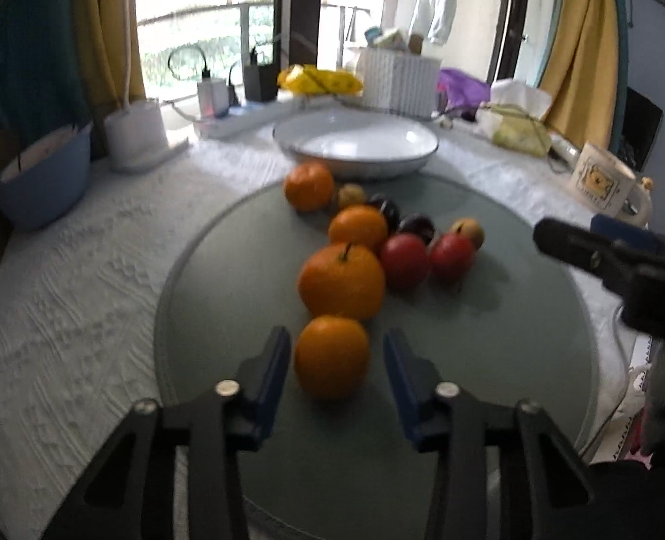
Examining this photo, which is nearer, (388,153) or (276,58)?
(388,153)

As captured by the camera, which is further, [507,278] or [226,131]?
[226,131]

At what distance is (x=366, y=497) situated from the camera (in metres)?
0.091

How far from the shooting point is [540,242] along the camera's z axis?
10.6 centimetres

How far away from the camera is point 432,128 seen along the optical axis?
0.386 m

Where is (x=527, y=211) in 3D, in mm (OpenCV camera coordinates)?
(207, -62, 246)

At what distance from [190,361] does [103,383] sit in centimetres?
6.0

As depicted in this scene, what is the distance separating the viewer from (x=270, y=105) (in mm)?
370

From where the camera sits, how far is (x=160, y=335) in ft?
0.452

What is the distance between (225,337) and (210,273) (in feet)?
0.166

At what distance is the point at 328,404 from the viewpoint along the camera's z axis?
0.121 metres

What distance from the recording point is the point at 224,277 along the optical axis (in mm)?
170

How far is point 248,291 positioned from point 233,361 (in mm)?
46

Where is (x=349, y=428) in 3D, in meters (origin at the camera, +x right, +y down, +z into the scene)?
(0.007, 0.071, 0.113)

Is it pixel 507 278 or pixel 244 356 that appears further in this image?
pixel 507 278

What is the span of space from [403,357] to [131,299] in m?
0.169

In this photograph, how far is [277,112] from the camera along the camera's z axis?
38.9cm
